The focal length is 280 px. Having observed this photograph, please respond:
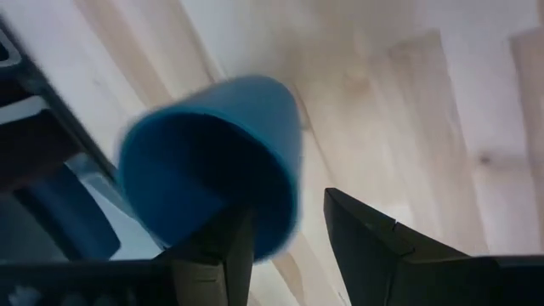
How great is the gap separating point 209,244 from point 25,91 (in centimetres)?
26.2

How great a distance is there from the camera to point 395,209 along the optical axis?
22.0cm

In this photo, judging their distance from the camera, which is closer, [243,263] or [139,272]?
[139,272]

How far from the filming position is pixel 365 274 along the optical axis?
75 millimetres

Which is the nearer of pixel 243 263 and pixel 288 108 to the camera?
pixel 243 263

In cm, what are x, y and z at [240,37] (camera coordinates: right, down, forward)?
(-2.0, -7.6, 18.4)

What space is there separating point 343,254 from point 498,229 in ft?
0.628

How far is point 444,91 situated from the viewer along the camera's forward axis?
17.2 centimetres

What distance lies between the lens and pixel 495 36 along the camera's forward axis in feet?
0.501

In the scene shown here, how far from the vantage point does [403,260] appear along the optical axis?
59 millimetres

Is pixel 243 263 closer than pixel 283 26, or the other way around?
pixel 243 263

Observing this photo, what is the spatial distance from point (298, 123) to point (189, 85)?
88mm

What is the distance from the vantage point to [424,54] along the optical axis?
165mm

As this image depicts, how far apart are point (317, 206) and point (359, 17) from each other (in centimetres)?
14.6

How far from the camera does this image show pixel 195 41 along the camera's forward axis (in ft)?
0.628

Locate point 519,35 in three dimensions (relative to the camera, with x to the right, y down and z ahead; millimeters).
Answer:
(136, -64, 150)

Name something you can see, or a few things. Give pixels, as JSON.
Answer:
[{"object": "dark teal-black cup", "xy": [213, 161]}]

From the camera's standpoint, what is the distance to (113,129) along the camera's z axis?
0.798 ft
